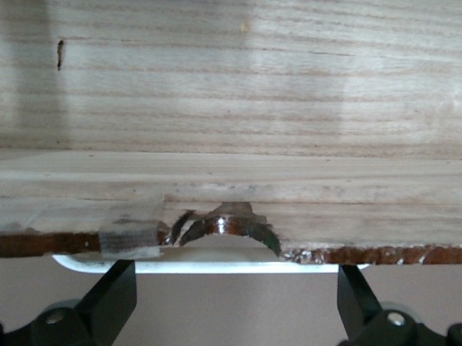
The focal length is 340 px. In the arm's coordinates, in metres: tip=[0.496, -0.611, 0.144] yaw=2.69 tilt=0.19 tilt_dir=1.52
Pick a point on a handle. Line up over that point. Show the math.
Handle: pixel (194, 264)
Going straight down, the gripper lands at: (235, 241)
Offset right in the picture ≈ -0.019 m
Offset up in the picture ≈ 0.012 m (as if seen from straight overhead; perspective puts the point's pixel below the landing spot)
Picture right, in the arm's axes = (cos(yaw), sin(yaw)) = (cos(2.69), sin(2.69)) = (-0.900, 0.436)
Picture up, in the arm's axes = (-sin(yaw), cos(yaw)) = (-0.436, -0.900)
Move = offset right × picture right + offset up × picture up = -0.019 × (-0.900, 0.436) + 0.012 × (-0.436, -0.900) = (0.012, -0.019) m
Target = tip + move = (0.496, -0.611) + (0.012, -0.019) = (0.508, -0.630) m
Distance to move = √(0.012² + (-0.019)²) = 0.022 m
Lined up before moving (within 0.02 m)? 0.022 ≥ 0.02, so no
